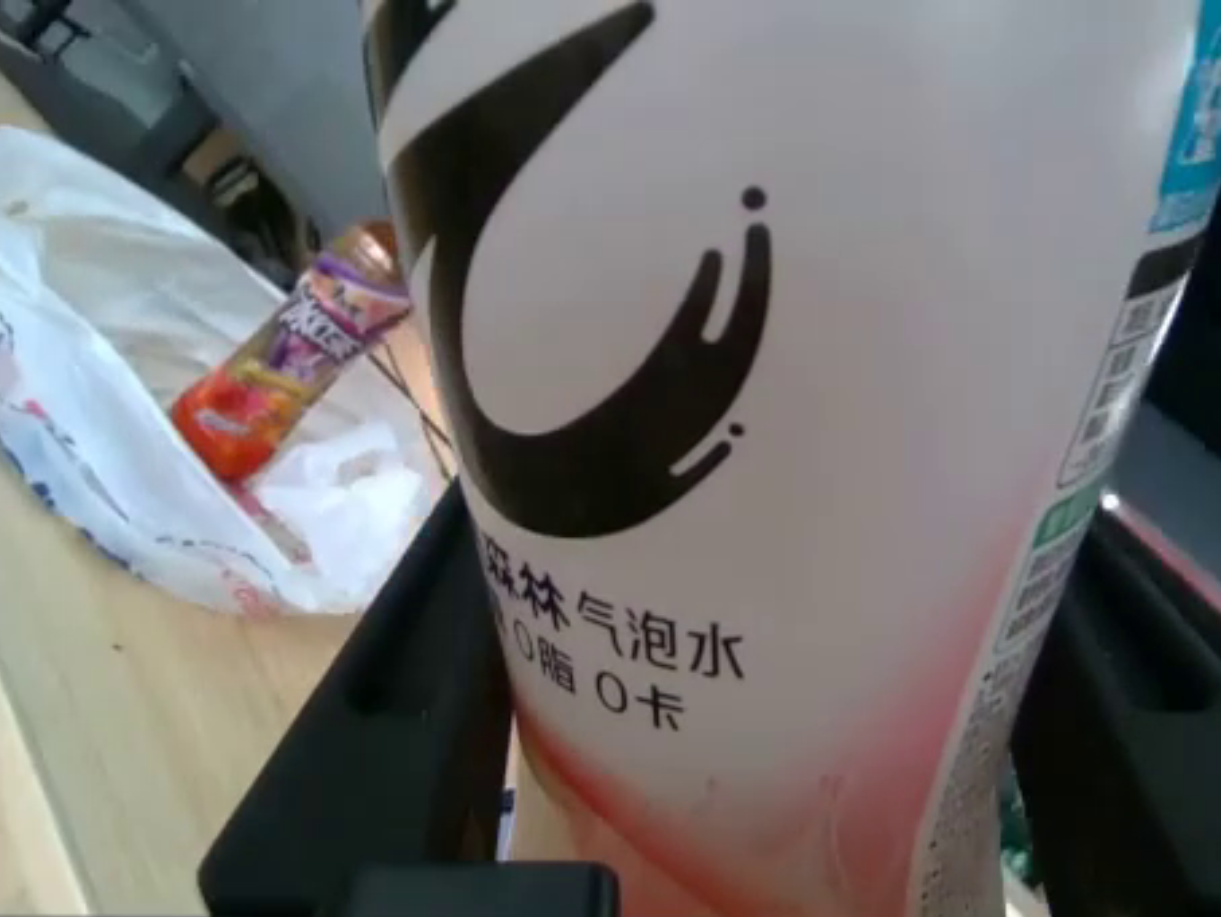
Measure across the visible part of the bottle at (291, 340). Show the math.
True size ≈ 4.9 cm
Edge pixels: (270, 319), (332, 379)
Size in pixels = √((332 − 270)² + (379 − 319)²) = 86 px
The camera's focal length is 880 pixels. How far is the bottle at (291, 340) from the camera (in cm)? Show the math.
Depth = focal length × true size / size in pixels = 880 × 4.9 / 86 = 50.1 cm
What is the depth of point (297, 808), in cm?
6.9
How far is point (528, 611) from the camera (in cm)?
7.6
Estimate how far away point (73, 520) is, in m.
0.394
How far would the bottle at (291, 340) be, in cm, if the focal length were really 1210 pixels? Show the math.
Depth = focal length × true size / size in pixels = 1210 × 4.9 / 86 = 68.9 cm
